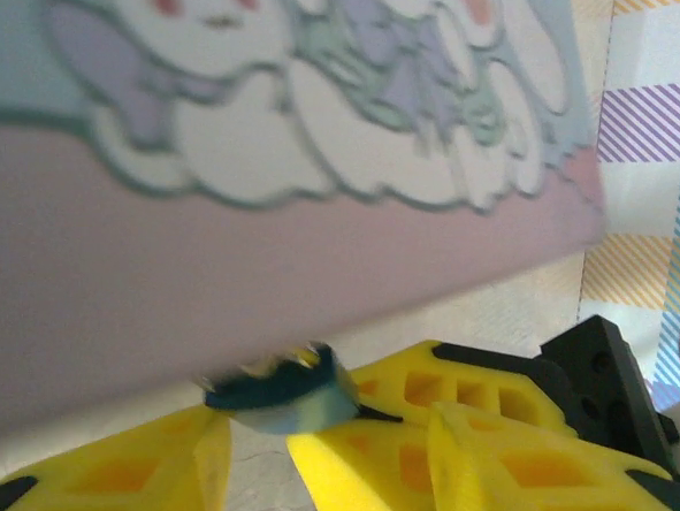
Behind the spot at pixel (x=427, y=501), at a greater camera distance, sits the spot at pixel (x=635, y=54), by 45.6 centimetres.
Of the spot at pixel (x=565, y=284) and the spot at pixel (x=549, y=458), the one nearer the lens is the spot at pixel (x=549, y=458).
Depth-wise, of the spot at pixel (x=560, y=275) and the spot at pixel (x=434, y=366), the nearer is the spot at pixel (x=434, y=366).
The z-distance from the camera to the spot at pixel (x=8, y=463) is 10.8 centimetres.
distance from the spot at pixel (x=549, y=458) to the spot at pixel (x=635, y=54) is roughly 63.8 centimetres
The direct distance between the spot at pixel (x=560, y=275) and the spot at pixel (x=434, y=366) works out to 39.8 centimetres.
